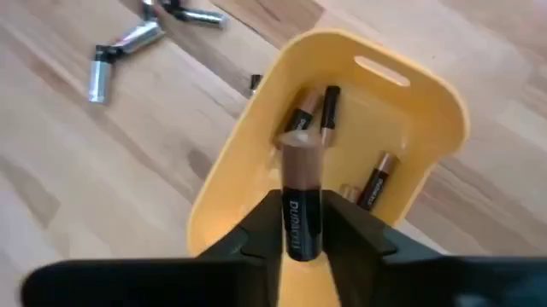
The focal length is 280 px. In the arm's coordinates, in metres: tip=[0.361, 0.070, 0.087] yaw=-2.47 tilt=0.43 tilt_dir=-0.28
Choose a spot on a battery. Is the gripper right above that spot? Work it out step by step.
Battery: pixel (301, 198)
Where the gripper would land: (305, 201)
Offset right in the picture ≈ 0.002 m
Offset up in the picture ≈ 0.005 m
Picture right, in the arm's axes = (cos(yaw), sin(yaw)) = (cos(-2.47), sin(-2.47)) = (-0.783, -0.622)
Picture up, in the arm's axes = (-sin(yaw), cos(yaw)) = (0.622, -0.783)
Move = offset right × picture right + offset up × picture up = 0.002 × (-0.783, -0.622) + 0.005 × (0.622, -0.783) = (0.002, -0.005) m
New position = tip + move = (0.361, 0.070) + (0.002, -0.005) = (0.363, 0.065) m
Distance to move = √(0.002² + (-0.005)²) = 0.005 m
Lined up (within 0.02 m)? 0.005 < 0.02, so yes
